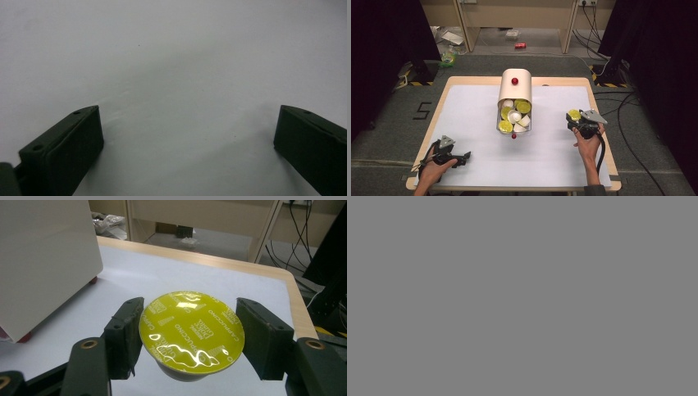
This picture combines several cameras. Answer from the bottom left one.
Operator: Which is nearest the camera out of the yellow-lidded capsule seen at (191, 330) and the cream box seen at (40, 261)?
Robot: yellow-lidded capsule
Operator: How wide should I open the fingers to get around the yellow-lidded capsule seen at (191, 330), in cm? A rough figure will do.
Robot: 5
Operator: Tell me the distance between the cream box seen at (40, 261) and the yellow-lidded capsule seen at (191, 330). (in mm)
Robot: 186
